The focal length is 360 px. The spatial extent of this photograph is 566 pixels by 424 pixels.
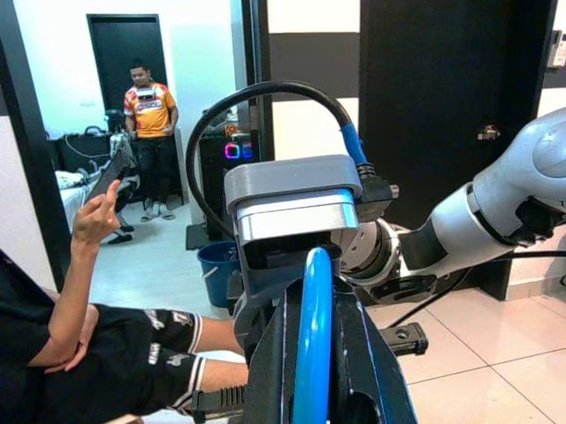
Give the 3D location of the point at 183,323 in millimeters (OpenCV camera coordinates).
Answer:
(-273, 303, 961)

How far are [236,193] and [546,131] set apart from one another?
8.29 inches

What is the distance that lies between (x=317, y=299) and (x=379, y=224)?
24.5 cm

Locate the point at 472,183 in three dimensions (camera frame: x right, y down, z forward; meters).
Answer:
(0.149, -0.021, 0.288)

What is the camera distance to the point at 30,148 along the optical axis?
3.159ft

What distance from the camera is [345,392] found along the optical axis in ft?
0.223

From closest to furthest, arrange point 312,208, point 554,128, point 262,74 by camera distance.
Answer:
1. point 312,208
2. point 554,128
3. point 262,74

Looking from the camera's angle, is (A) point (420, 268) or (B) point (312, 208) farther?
(A) point (420, 268)

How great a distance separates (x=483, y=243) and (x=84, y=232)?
72.2 centimetres

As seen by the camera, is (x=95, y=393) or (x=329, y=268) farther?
(x=95, y=393)

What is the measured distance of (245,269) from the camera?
0.134m

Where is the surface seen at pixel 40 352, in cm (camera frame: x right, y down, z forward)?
(-48.0, 27.8, 70.3)

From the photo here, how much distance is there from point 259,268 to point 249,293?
16mm

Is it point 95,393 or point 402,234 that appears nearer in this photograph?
point 402,234

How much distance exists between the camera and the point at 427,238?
0.310 m

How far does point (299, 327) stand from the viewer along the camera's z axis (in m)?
0.081

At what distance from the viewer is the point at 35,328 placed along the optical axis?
70.2 centimetres

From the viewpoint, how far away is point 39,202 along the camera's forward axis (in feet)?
3.307

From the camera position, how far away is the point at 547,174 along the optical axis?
22.3cm

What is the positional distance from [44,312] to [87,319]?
8.9cm

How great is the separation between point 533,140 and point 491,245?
3.32 inches

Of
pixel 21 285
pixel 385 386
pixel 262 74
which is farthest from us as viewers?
pixel 262 74

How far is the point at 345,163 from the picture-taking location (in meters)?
0.130
